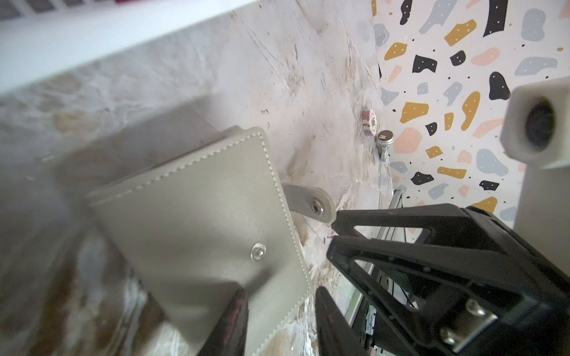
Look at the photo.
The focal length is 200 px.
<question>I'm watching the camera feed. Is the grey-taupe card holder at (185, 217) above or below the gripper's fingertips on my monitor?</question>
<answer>above</answer>
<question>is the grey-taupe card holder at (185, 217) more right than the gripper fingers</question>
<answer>no</answer>
